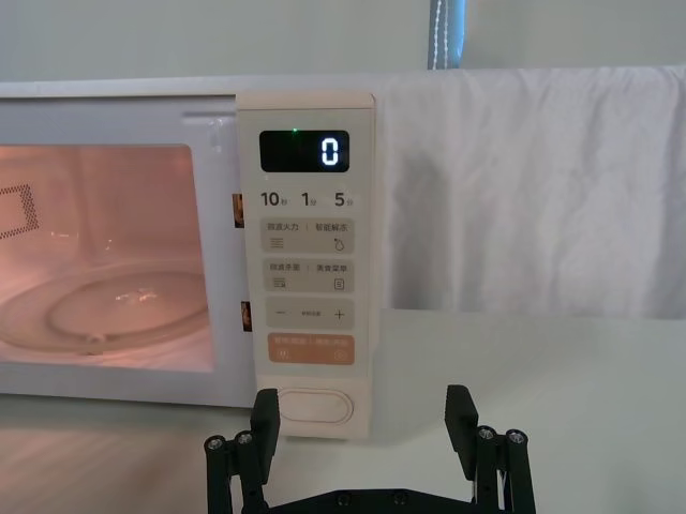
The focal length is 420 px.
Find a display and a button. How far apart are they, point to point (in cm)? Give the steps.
Display: pixel (306, 150), depth ~ 24.7 cm
Button: pixel (313, 409), depth ~ 30.4 cm
Gap in the image plane ~ 17.2 cm
Depth gap = 30.4 - 24.7 = 5.7 cm
Total distance = sqrt(gap in the image plane**2 + depth gap**2) = sqrt(17.2**2 + 5.7**2) = 18.1 cm
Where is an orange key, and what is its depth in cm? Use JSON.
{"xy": [312, 347], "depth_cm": 28.7}
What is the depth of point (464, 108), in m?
0.559
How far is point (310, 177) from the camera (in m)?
0.251
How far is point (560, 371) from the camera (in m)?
0.419
